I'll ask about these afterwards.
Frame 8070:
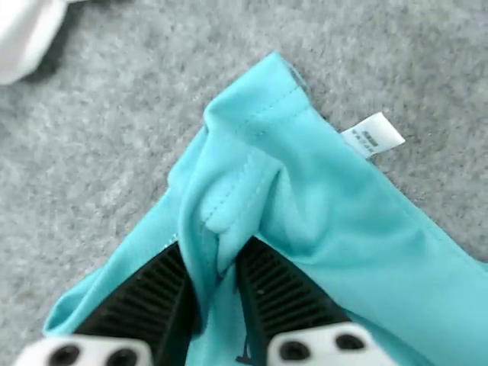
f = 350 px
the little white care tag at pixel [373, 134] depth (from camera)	12.3 cm.
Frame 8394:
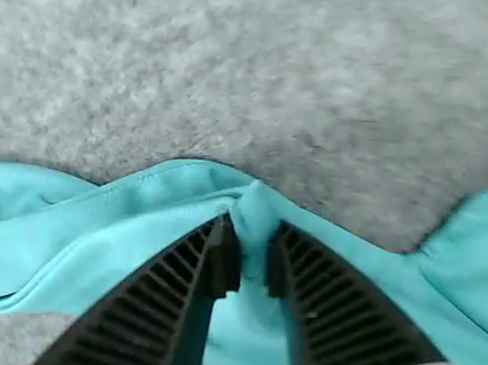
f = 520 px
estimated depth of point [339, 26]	15.6 cm.
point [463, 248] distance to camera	16.5 cm.
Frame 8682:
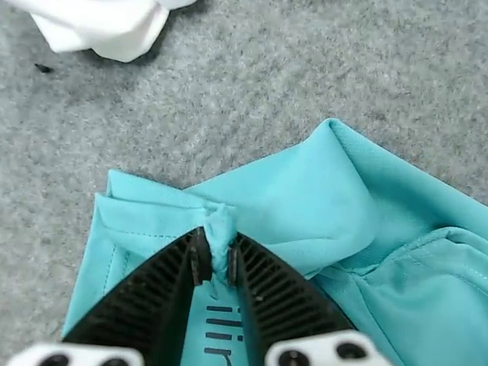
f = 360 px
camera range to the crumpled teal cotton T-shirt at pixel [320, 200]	15.6 cm.
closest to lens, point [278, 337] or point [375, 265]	Point [278, 337].
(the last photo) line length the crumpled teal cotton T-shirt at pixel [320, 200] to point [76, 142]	11.5 cm.
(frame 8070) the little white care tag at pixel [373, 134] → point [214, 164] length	5.7 cm.
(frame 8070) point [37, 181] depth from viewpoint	12.2 cm.
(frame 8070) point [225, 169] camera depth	11.5 cm.
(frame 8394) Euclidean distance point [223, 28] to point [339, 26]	3.6 cm.
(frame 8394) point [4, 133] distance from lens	18.4 cm.
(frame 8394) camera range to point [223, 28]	15.8 cm.
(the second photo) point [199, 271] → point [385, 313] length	3.8 cm.
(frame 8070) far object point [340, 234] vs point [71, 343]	Point [340, 234].
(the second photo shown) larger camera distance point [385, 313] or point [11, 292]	Point [11, 292].
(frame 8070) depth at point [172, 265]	10.6 cm.
